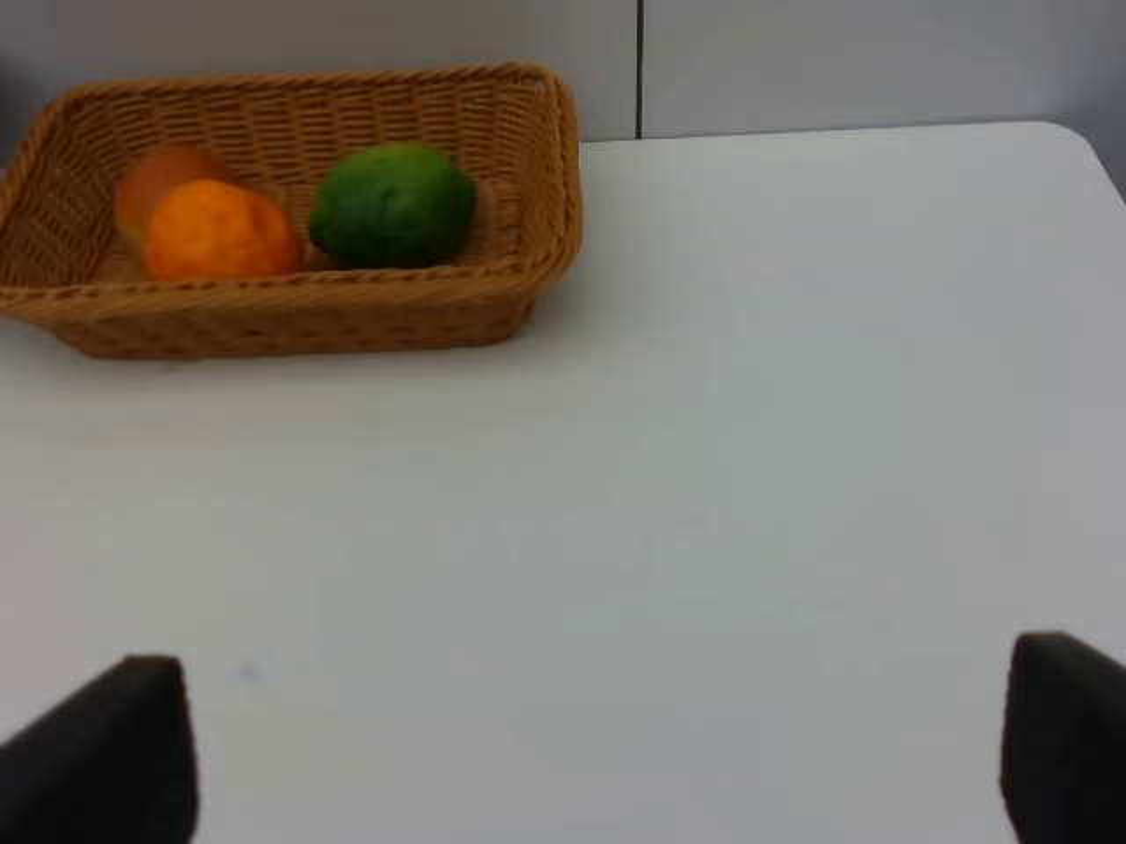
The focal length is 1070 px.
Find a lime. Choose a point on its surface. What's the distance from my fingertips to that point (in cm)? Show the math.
Where the fingertips would meet: at (589, 692), depth ≈ 12.0 cm
Lime: at (396, 203), depth ≈ 54.4 cm
Forward = object depth - fingertip depth = 54.4 - 12.0 = 42.4 cm
Right of the fingertips ≈ -8.9 cm
Down from the fingertips ≈ -14.3 cm
Total distance = sqrt(forward^2 + right^2 + down^2) = sqrt(42.4^2 + (-8.9)^2 + (-14.3)^2) = 45.6 cm
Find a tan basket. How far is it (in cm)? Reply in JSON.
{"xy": [454, 106], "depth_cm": 63.1}
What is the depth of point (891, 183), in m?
0.644
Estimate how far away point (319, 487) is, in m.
0.494
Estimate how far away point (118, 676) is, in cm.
11.0
